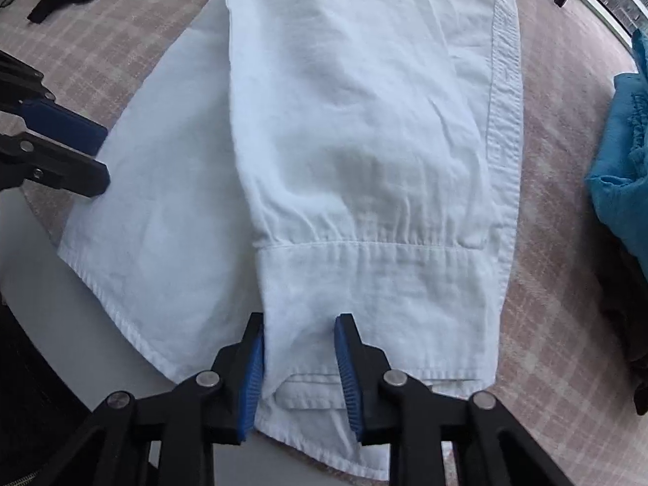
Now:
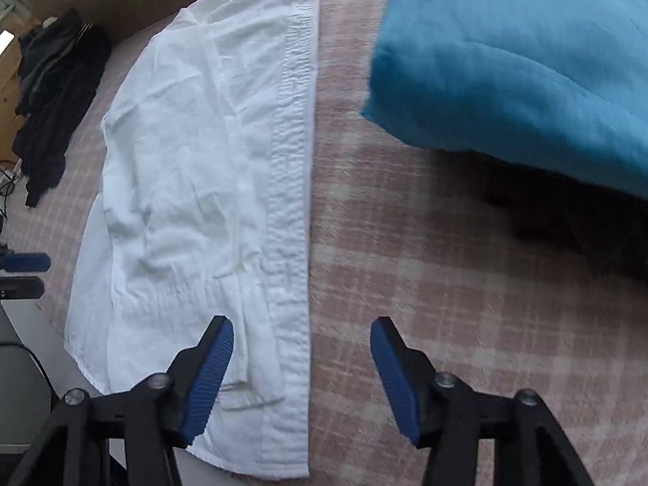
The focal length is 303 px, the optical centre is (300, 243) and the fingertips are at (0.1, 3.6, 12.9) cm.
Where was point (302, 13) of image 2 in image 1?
[506, 3]
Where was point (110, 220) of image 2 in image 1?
[237, 76]
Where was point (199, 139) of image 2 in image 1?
[417, 51]
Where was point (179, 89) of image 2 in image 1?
out of view
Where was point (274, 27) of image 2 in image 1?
out of view
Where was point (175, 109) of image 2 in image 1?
out of view
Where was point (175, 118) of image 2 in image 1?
[376, 4]
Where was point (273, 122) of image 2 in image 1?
[489, 99]
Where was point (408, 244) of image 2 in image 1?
[557, 285]
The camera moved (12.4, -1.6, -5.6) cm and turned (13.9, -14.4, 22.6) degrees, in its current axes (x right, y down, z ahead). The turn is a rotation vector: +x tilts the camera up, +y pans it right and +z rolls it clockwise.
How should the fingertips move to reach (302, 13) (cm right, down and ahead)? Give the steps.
In image 1: (506, 3)
Lens distortion: too large to triangulate
Estimated depth ≈ 21.2 cm
Right of the camera ≈ 0.2 cm
Down from the camera ≈ -20.5 cm
Offset = (right, down, depth) − fingertips = (0.2, -20.5, 21.2) − (0.1, 3.6, 12.9) = (0.1, -24.1, 8.3) cm
Would closing now pinch that exact spot? no
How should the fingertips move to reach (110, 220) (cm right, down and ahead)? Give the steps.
In image 1: (237, 76)
Lens distortion: too large to triangulate
Estimated depth ≈ 20.6 cm
Right of the camera ≈ -15.1 cm
Down from the camera ≈ -1.8 cm
Offset = (right, down, depth) − fingertips = (-15.1, -1.8, 20.6) − (0.1, 3.6, 12.9) = (-15.2, -5.4, 7.7) cm
Would closing now pinch that exact spot? no
